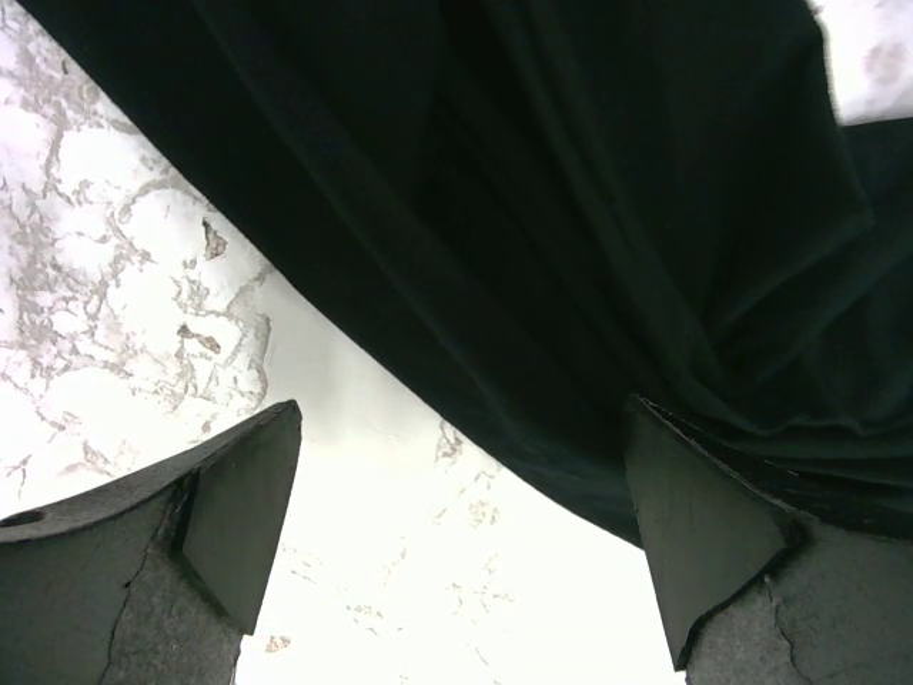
Distance from the claw tips to the black cloth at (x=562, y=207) is estimated at 6.9 cm.
